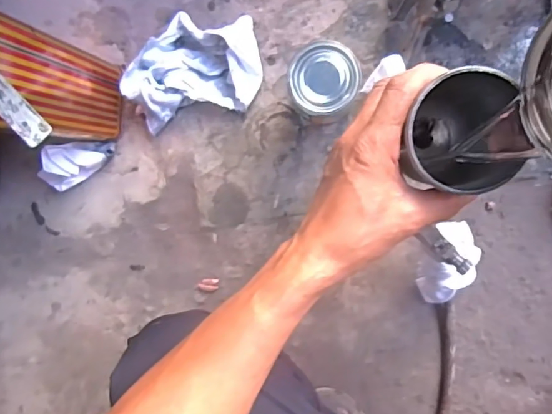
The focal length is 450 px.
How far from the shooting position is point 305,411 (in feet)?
1.304

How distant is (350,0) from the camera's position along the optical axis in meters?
0.573

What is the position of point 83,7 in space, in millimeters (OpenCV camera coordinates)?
(-262, -273, 625)

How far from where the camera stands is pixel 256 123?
59.4 cm

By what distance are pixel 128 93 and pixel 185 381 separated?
39.8 cm

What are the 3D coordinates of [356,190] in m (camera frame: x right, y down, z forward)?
(0.054, -0.011, 0.298)

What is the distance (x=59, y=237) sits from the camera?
0.646 metres

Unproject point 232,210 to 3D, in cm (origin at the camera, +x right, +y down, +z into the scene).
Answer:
(-5.9, 0.6, 61.3)

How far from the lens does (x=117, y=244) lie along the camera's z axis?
0.635m

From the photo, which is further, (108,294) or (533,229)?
(108,294)

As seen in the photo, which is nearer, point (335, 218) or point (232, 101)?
point (335, 218)

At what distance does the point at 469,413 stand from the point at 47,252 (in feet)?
2.117

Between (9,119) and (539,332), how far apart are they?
659mm

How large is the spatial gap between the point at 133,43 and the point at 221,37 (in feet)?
0.468

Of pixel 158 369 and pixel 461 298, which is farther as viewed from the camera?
pixel 461 298

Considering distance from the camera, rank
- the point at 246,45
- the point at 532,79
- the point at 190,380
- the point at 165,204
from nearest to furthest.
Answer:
the point at 532,79 < the point at 190,380 < the point at 246,45 < the point at 165,204

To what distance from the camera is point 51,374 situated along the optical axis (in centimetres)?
68.1

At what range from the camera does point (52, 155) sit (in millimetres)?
571

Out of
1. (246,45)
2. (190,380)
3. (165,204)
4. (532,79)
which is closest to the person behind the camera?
(532,79)

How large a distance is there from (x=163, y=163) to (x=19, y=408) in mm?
447

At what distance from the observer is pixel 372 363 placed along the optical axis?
0.627 metres

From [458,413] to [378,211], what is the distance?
478 millimetres

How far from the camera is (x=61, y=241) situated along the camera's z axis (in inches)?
25.48
